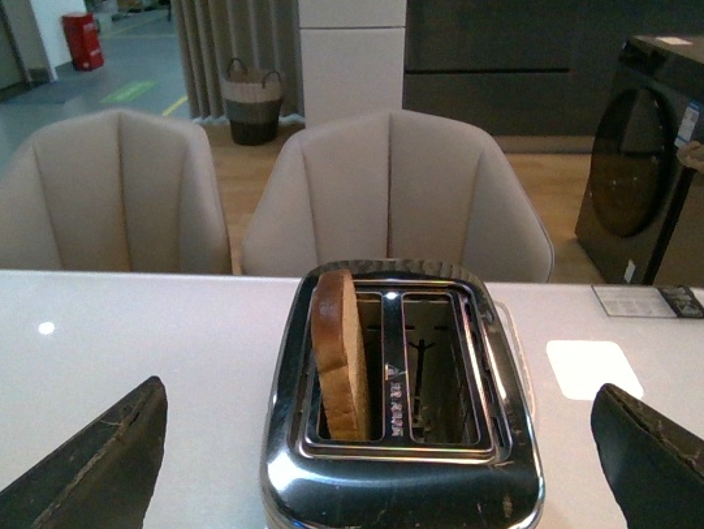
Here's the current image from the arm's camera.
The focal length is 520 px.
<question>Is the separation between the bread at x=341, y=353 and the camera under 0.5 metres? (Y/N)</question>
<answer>Y</answer>
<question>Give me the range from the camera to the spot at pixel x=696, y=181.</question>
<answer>about 1.591 metres</answer>
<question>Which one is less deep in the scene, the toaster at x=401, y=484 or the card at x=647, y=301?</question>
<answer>the toaster</answer>
